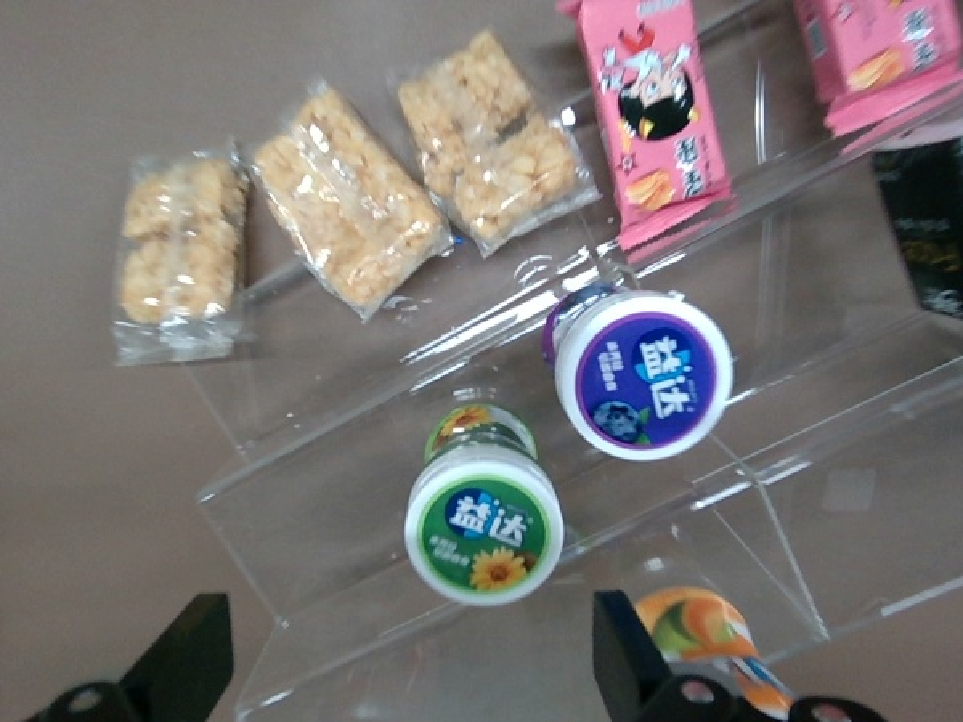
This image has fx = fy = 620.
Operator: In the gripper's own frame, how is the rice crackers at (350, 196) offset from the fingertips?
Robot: The hand-frame displacement from the fingertips to the rice crackers at (350, 196) is 46 millimeters left, 129 millimeters up and 183 millimeters forward.
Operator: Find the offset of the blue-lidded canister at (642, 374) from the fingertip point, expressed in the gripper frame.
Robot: Roughly 69 millimeters right, 51 millimeters up and 49 millimeters forward.
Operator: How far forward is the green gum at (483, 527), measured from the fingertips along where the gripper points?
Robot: Something like 57 millimeters.
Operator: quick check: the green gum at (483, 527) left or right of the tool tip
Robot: It's right for the green gum at (483, 527).
